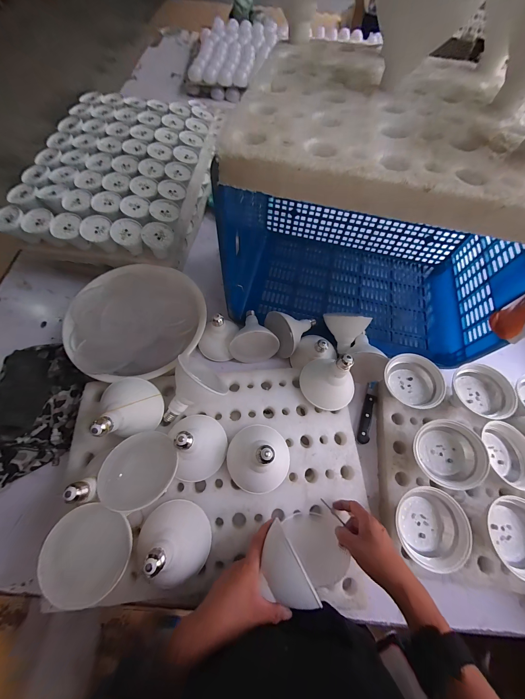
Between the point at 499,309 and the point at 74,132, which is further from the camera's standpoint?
the point at 74,132

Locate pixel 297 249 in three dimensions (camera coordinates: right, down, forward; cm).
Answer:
(10.9, -30.7, 77.6)

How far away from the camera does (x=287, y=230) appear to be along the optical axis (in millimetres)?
785

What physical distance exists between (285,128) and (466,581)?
0.769m

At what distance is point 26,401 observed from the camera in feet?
1.690

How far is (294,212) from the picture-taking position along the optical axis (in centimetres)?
72.7

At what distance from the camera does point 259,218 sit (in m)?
0.759

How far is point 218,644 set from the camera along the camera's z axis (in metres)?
0.287

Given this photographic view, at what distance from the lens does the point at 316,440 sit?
49.6cm

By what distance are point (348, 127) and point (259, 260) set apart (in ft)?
1.617

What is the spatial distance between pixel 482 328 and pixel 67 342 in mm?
892

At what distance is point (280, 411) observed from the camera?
51.9 cm

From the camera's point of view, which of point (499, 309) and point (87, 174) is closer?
point (499, 309)

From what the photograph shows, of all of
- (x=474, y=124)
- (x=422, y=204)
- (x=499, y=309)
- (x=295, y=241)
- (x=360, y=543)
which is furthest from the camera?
(x=295, y=241)

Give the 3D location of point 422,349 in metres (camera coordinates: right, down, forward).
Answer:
(0.420, 0.001, 0.659)

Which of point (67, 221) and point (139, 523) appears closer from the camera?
point (139, 523)

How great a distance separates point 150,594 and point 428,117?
2.449 feet

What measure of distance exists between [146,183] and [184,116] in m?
0.293

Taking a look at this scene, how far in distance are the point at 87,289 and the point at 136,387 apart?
0.247m

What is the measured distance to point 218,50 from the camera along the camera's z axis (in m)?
1.105

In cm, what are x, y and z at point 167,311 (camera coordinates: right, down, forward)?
(-20.7, -8.4, 54.8)

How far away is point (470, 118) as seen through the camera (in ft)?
0.941

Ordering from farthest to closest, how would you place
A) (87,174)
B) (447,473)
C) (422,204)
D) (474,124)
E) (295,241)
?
(295,241) > (87,174) > (447,473) > (474,124) > (422,204)
